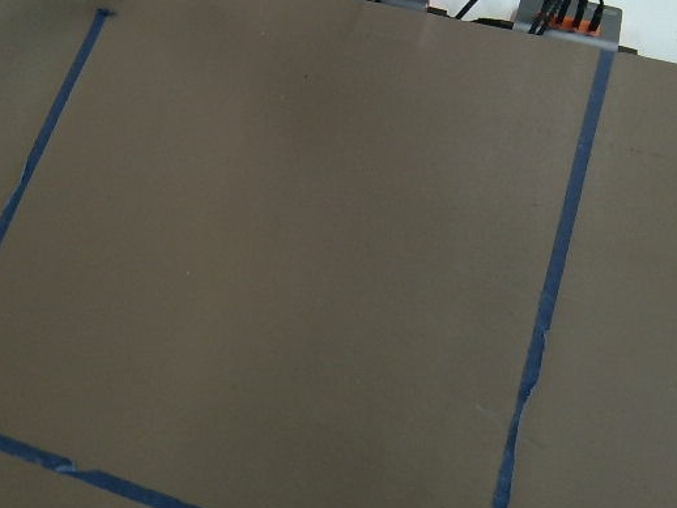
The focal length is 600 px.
If I'm looking through this camera, how far away is the spot at pixel (264, 304)?
42 centimetres
What distance separates the spot at pixel (167, 216) from the camera?
44 centimetres
Measure the spot at pixel (264, 304) to the spot at pixel (150, 256), straight line.
9 centimetres
The spot at pixel (191, 115) is it farther from camera than the spot at pixel (658, 395)?
yes
What's the depth to the spot at pixel (12, 303)?
43 centimetres
Find the depth of the spot at pixel (150, 256).
44 centimetres
How far does the camera sit from the spot at pixel (456, 144)?
44 centimetres
